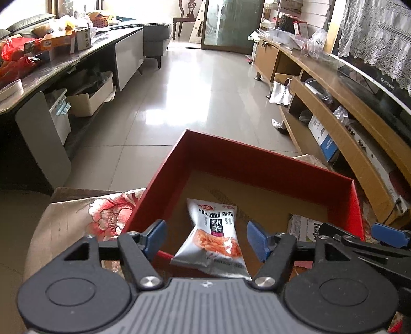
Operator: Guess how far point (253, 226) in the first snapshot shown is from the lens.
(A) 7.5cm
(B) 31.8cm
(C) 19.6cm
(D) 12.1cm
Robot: D
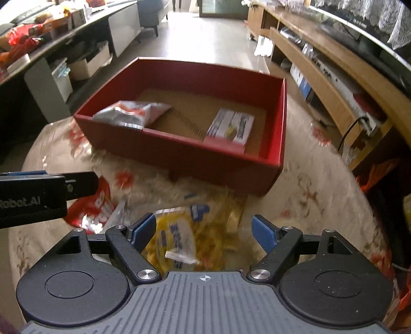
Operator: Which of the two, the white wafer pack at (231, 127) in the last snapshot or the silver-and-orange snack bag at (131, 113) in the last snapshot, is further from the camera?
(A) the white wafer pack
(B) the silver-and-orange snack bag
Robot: A
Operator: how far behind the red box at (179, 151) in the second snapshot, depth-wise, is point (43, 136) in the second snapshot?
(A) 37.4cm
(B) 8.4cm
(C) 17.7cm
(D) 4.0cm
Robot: B
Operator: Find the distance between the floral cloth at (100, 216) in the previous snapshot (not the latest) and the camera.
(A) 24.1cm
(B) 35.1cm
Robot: A
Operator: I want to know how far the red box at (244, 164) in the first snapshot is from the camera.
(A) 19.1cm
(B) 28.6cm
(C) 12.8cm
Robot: B
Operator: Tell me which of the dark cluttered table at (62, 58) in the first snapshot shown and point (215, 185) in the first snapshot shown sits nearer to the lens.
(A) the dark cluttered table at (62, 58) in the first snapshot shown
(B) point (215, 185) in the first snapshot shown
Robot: B
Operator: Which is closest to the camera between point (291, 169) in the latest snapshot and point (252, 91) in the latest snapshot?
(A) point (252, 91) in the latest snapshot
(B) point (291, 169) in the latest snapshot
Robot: B
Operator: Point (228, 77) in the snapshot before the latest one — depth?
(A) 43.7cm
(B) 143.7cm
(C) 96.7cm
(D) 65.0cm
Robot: B
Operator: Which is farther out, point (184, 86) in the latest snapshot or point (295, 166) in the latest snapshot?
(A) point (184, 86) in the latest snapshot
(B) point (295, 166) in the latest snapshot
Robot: A
